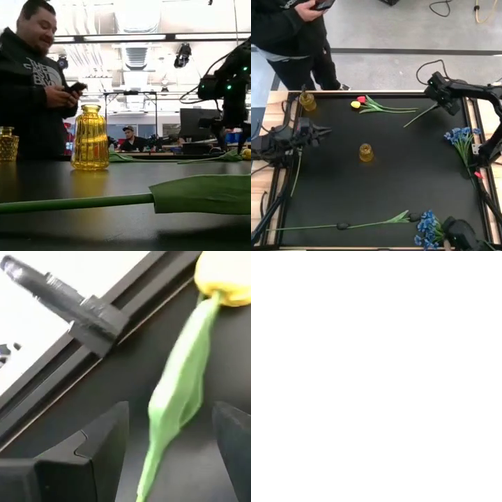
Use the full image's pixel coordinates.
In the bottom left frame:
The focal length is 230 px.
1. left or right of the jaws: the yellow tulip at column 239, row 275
Right
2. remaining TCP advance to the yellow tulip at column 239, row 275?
20 millimeters
